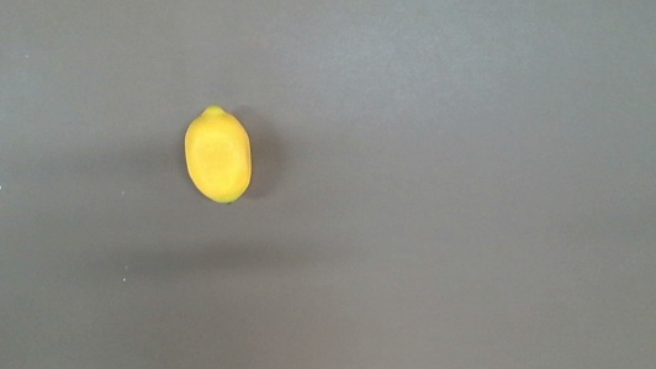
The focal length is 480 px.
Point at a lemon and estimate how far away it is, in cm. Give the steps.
Position in the image: (216, 137)
Edges: (218, 106), (218, 201)
Apparent size = 201 - 106 = 95 px
Real size ≈ 8.8 cm
Depth = focal length × real size / apparent size = 480 × 8.8 / 95 = 44.5 cm
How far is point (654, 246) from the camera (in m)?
0.504
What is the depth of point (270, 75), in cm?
46.2
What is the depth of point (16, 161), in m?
0.490
